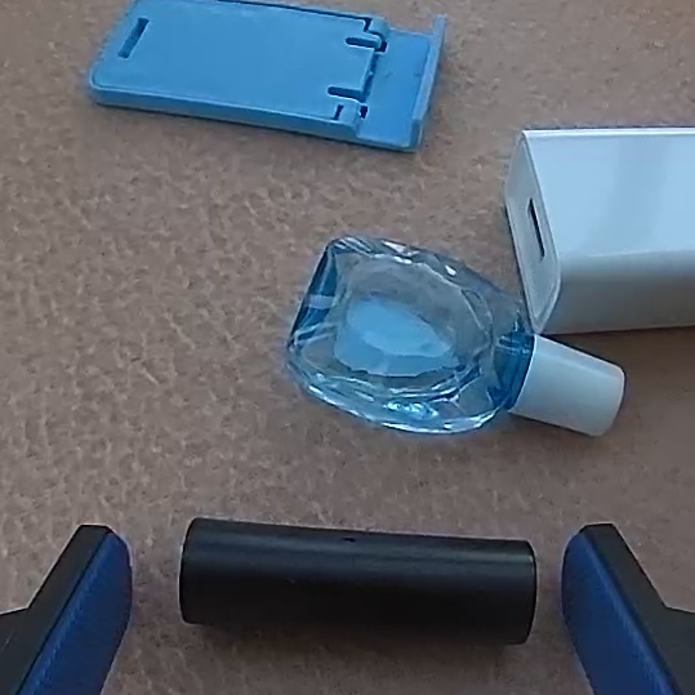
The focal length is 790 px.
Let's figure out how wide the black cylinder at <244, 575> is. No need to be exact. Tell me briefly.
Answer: Maybe 14 mm.
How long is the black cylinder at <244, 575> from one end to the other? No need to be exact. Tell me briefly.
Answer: About 51 mm, I think.
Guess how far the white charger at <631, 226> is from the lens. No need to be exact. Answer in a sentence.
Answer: The white charger at <631, 226> sits about 125 mm away.
